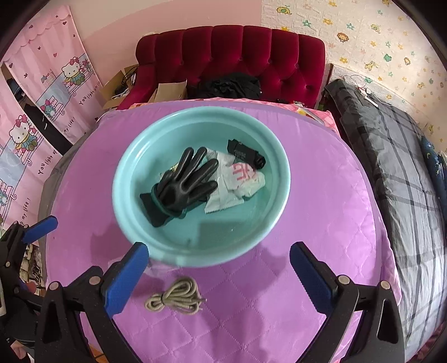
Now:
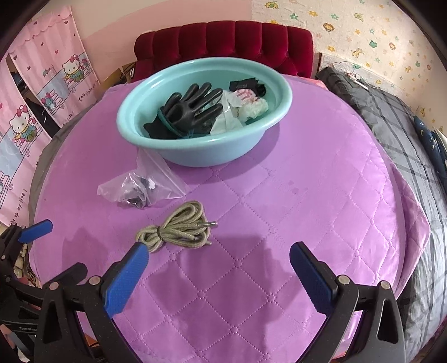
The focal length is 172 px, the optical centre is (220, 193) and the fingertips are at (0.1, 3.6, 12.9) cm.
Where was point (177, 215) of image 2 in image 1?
[176, 289]
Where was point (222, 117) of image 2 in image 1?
[216, 194]
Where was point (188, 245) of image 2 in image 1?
[184, 313]
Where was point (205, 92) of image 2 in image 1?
[199, 163]
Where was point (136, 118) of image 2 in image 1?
[131, 189]
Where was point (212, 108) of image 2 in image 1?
[206, 185]
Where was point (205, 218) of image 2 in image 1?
[197, 293]
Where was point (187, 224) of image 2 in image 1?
[183, 298]
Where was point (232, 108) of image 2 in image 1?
[227, 188]
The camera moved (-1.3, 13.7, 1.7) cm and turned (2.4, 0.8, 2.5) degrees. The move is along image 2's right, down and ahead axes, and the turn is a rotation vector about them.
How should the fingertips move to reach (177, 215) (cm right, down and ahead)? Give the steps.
Match in image 1: (176, 289)
Lens distortion: too large to triangulate
Depth by eye ~ 21.6 cm
Right of the camera = (x - centre x) * depth / focal length = (177 - 220) * 21.6 / 172 = -5.4 cm
Down from the camera = (y - centre y) * depth / focal length = (215 - 193) * 21.6 / 172 = 2.8 cm
Offset = (right, down, depth) - fingertips = (-5.4, 2.8, 21.6) - (0.1, 3.6, 12.9) = (-5.5, -0.8, 8.7) cm
Between the fingers? no
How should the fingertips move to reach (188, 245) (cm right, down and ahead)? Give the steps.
Match in image 1: (184, 313)
Lens distortion: too large to triangulate
Depth by eye ~ 19.2 cm
Right of the camera ~ -3.7 cm
Down from the camera ~ 6.1 cm
Offset = (right, down, depth) - fingertips = (-3.7, 6.1, 19.2) - (0.1, 3.6, 12.9) = (-3.8, 2.5, 6.3) cm
Between the fingers? no
